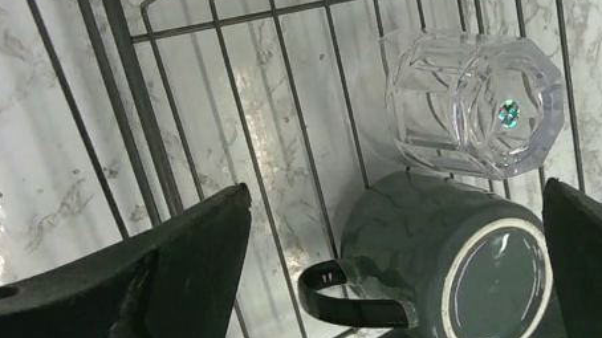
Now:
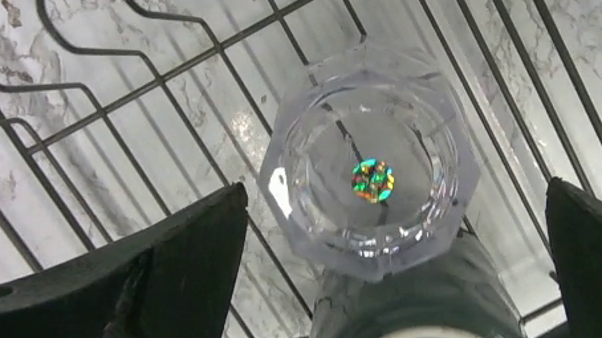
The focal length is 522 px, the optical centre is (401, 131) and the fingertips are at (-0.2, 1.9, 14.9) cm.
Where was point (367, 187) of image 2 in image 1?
[506, 116]
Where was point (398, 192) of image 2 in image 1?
[519, 122]
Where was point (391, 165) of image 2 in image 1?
[519, 104]
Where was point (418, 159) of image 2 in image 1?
[532, 102]
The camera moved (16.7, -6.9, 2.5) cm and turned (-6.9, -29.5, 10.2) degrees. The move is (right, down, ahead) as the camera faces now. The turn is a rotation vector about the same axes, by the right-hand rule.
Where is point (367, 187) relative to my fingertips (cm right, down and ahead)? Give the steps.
In image 1: (506, 116)
Lens distortion: small
With the camera's turn undone = (506, 116) rotated by (6.9, 29.5, -10.2) degrees = (843, -16)
Shift in x = 843 - 367 = 476 px
Pixels from centre = 843 - 401 = 442 px
Depth = (focal length * move right - pixels from centre * move ahead) / shift = (522 * 16.7 - 442 * 2.5) / 476 = (8717.4 - 1105) / 476 = 7612.4 / 476 = 16.0 cm
Right of the camera = (x - centre x) * depth / focal length = (367 - 401) * 16.0 / 522 = -1.0 cm
Down from the camera = (y - centre y) * depth / focal length = (187 - 131) * 16.0 / 522 = 1.7 cm
Offset = (right, down, depth) - fingertips = (-1.0, 1.7, 16.0) - (-0.2, 1.9, 14.9) = (-0.8, -0.2, 1.1) cm
Between the fingers? maybe
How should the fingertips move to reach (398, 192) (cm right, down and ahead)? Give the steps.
In image 1: (519, 122)
Lens distortion: small
With the camera's turn undone = (519, 122) rotated by (6.9, 29.5, -10.2) degrees = (866, -13)
Shift in x = 866 - 398 = 468 px
Pixels from centre = 866 - 401 = 465 px
Depth = (focal length * move right - pixels from centre * move ahead) / shift = (522 * 16.7 - 465 * 2.5) / 468 = (8717.4 - 1162.5) / 468 = 7554.9 / 468 = 16.1 cm
Right of the camera = (x - centre x) * depth / focal length = (398 - 401) * 16.1 / 522 = -0.1 cm
Down from the camera = (y - centre y) * depth / focal length = (192 - 131) * 16.1 / 522 = 1.9 cm
Offset = (right, down, depth) - fingertips = (-0.1, 1.9, 16.1) - (-0.2, 1.9, 14.9) = (0.1, 0.0, 1.2) cm
Between the fingers? maybe
